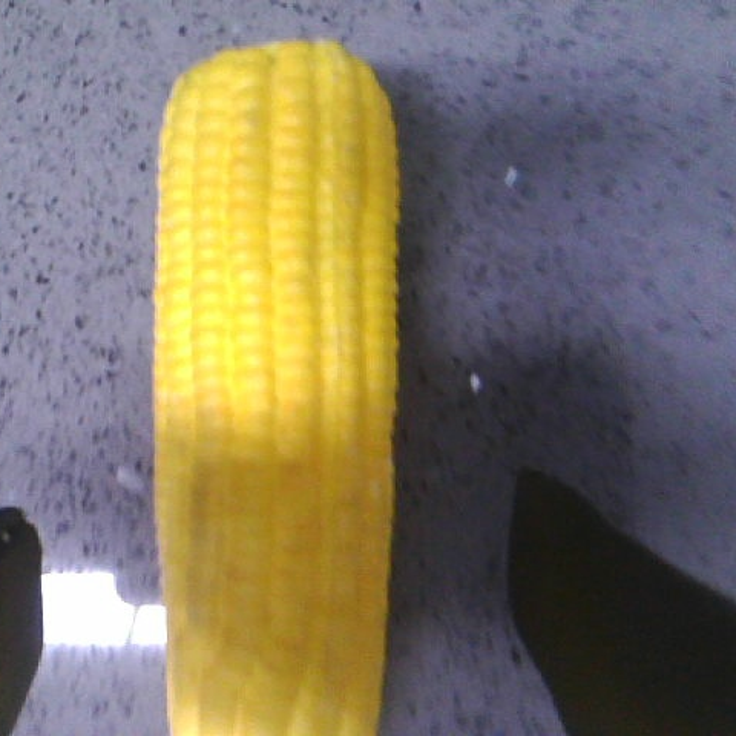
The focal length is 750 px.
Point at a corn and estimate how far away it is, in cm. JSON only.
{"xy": [276, 336], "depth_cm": 14.0}
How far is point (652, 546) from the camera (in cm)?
18.0
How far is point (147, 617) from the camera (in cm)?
17.9
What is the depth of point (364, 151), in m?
0.148
